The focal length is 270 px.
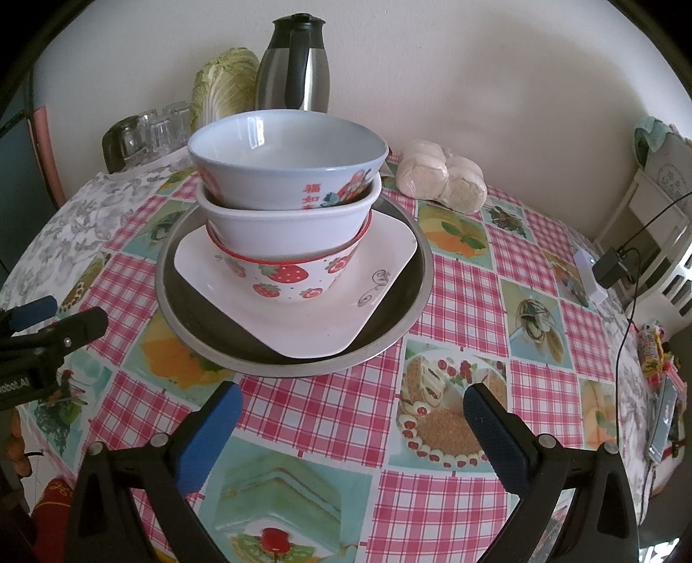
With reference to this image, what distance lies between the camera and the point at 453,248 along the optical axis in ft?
1.079

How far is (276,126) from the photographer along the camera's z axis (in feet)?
0.507

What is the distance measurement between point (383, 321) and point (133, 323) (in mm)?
241

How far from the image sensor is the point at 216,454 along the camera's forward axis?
71 mm

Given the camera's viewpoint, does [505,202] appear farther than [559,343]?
Yes

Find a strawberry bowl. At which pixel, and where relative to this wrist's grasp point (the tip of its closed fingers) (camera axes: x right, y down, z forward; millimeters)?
(286, 277), offset (-39, -53, 23)

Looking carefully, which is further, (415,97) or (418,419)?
(415,97)

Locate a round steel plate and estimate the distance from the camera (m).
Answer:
[391, 334], 0.167 m

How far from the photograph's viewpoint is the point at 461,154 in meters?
0.484

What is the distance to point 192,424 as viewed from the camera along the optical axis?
6.6 centimetres

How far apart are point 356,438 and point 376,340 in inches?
3.25

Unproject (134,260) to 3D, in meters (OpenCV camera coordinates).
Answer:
(-0.266, -0.055, 0.244)

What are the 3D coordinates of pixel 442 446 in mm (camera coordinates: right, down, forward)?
(75, 115, 186)

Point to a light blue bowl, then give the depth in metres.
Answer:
[286,173], 0.095 metres

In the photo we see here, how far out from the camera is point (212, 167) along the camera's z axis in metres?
0.093

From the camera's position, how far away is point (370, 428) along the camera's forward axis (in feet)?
0.621

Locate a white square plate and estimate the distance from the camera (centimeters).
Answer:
(312, 329), 16.8 centimeters

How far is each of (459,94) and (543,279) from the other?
0.400 metres

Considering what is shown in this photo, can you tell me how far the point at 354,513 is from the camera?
5.80 inches

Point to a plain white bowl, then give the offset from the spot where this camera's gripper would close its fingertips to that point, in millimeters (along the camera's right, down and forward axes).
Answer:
(281, 228), offset (-34, -74, -8)

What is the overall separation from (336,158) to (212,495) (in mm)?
258

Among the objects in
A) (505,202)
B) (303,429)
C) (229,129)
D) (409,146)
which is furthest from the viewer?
(505,202)
